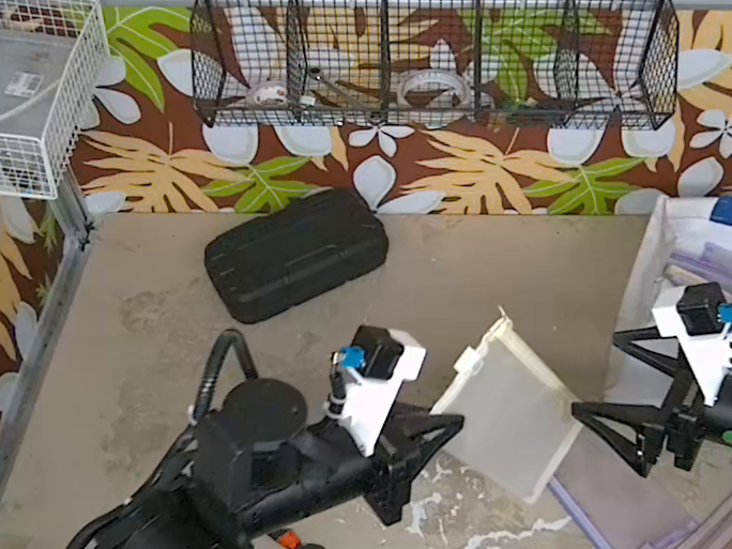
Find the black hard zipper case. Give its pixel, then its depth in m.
(337, 232), 1.146 m
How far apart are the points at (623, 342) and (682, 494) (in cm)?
32.8
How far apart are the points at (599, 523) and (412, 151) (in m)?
0.586
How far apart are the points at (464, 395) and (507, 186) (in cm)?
63.7
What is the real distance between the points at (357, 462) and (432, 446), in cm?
8.3
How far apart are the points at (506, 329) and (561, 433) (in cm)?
36.3
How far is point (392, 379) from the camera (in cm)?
57.7
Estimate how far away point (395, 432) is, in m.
0.601
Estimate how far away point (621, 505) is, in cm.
93.1
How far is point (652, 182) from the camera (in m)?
1.216
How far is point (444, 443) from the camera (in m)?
0.656
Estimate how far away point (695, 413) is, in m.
0.597
